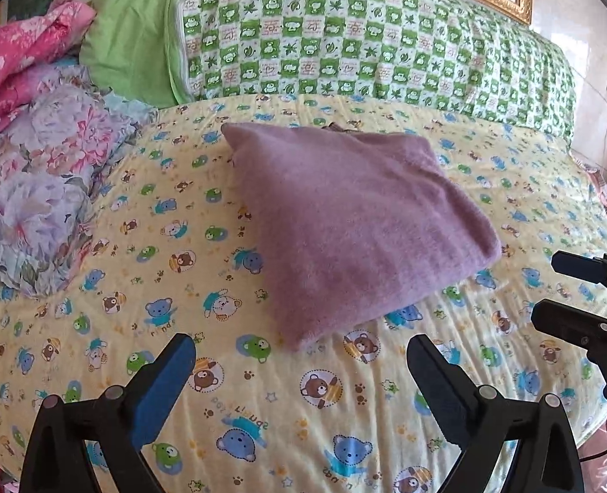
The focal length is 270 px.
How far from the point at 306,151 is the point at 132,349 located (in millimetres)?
265

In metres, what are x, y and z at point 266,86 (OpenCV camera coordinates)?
(-0.077, -0.339, 0.482)

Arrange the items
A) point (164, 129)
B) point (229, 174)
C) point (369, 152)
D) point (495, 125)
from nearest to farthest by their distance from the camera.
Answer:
1. point (369, 152)
2. point (229, 174)
3. point (164, 129)
4. point (495, 125)

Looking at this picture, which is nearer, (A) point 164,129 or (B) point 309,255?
(B) point 309,255

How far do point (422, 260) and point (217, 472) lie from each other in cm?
22.9

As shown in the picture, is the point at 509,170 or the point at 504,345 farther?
the point at 509,170

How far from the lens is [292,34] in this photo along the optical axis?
396 millimetres

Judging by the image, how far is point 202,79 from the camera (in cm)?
44.8

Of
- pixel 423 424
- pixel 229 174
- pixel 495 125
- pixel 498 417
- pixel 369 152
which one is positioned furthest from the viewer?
pixel 495 125

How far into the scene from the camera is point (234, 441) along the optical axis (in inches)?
5.71

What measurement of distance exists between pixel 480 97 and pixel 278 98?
50.1cm

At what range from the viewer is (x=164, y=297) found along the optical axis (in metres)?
0.232

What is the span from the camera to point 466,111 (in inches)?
20.25

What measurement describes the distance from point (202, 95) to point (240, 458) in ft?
1.992

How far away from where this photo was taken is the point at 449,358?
7.61 inches

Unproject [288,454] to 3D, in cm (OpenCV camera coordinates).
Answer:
(-1.0, 14.3, 14.1)

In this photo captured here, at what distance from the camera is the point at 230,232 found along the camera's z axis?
0.294 metres

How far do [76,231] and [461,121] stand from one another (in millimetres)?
787

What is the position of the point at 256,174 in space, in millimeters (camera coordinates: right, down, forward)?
(-44, -69, 242)

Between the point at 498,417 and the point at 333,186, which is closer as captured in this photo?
the point at 498,417

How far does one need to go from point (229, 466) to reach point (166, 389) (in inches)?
4.56

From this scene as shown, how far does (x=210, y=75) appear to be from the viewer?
440 mm

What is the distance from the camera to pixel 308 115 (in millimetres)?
453
